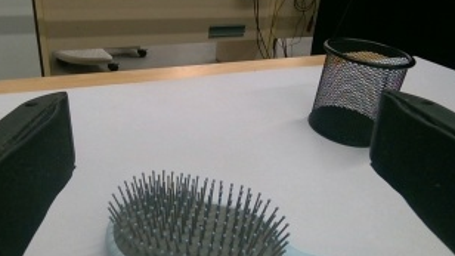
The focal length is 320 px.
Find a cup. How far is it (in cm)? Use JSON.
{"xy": [356, 91], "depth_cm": 32.9}
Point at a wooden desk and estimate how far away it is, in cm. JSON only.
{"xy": [157, 3], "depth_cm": 148.5}
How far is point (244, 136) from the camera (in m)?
0.35
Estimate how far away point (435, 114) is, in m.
0.08
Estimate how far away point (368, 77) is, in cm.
31.9
